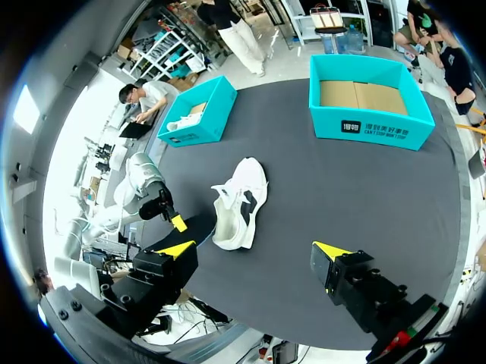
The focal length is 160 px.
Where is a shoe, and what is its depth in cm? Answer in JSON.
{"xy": [241, 199], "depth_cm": 42.9}
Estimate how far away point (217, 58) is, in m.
2.48
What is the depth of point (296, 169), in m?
0.47
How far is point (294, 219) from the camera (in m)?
0.43
